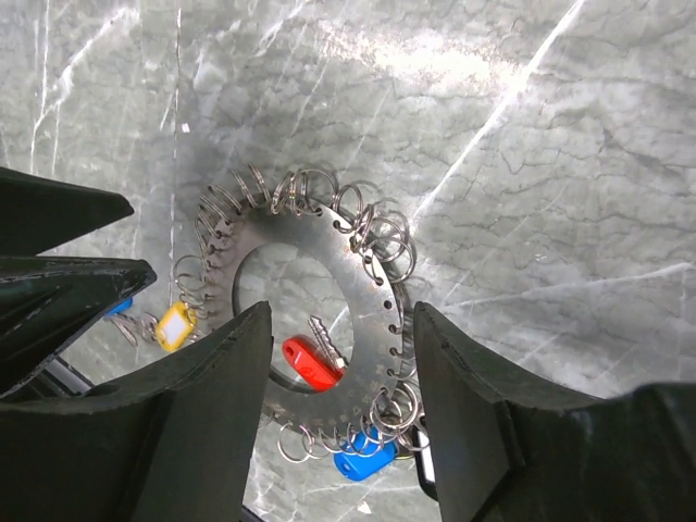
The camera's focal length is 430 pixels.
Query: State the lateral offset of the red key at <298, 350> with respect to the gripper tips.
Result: From here, 2.7 cm to the left.
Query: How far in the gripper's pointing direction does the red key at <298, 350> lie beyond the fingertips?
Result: 3.1 cm more.
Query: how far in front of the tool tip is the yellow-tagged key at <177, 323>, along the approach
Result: About 7.1 cm along the axis.
